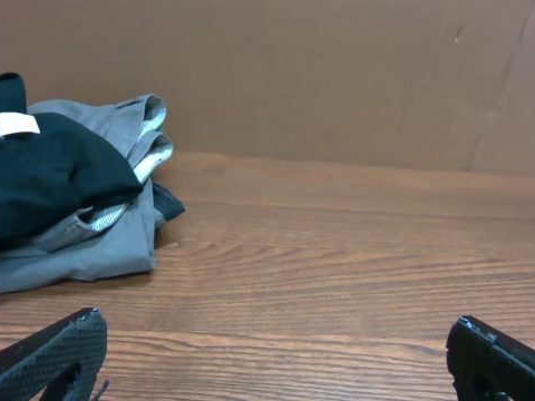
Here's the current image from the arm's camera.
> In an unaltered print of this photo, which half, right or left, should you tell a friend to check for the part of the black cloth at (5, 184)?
Left
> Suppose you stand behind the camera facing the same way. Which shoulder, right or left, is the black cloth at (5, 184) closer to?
Left
